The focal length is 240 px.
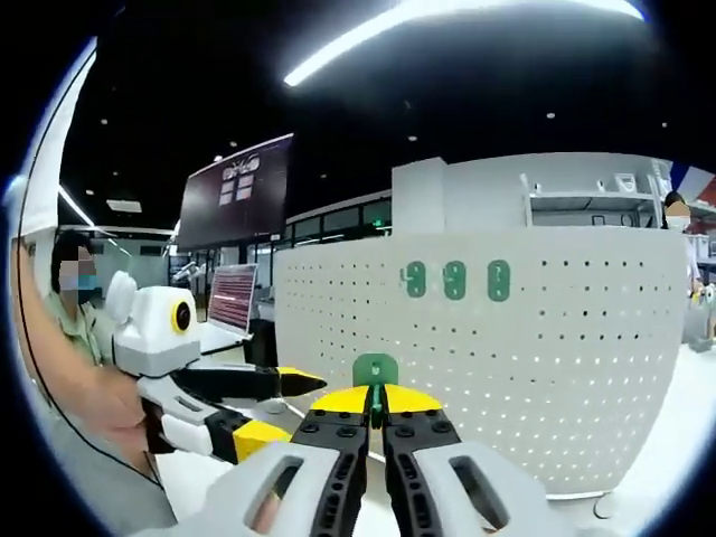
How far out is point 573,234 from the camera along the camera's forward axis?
0.578 feet

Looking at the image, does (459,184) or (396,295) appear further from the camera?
(459,184)

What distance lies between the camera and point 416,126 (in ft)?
7.312

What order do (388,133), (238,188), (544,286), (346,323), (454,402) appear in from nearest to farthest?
(544,286)
(454,402)
(346,323)
(238,188)
(388,133)

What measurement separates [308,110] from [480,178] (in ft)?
7.014

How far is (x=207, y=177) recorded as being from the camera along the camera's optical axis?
0.722 metres

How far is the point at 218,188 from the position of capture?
699mm

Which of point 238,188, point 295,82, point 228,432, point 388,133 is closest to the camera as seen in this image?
point 228,432

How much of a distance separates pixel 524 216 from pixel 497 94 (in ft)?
4.472

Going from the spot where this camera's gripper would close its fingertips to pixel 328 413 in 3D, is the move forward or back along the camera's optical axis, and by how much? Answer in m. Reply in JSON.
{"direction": "back", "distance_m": 0.052}

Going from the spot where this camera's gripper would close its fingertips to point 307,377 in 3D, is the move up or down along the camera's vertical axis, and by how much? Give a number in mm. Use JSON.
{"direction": "down", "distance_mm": 39}

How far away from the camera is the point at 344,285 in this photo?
36.8 centimetres

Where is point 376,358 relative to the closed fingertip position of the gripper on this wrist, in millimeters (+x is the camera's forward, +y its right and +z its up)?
(-5, -8, 11)

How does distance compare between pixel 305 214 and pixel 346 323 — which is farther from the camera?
pixel 305 214

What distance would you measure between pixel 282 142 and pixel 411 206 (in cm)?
239.1

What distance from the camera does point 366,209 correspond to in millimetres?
4023

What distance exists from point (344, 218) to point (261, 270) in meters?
2.181

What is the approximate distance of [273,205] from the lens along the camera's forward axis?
2.044ft

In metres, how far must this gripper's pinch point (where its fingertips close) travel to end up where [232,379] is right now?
0.141

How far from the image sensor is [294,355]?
45.6cm

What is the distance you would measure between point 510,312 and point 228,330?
0.848 meters

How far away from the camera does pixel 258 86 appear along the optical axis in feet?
4.861

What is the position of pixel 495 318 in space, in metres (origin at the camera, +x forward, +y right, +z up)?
(0.231, 0.135, -0.047)

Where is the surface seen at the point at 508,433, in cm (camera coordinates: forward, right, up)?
(20.6, 16.9, -19.4)

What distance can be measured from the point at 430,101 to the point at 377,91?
520mm

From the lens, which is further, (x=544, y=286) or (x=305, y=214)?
(x=305, y=214)

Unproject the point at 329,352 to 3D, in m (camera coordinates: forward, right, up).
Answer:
(0.390, -0.072, -0.133)
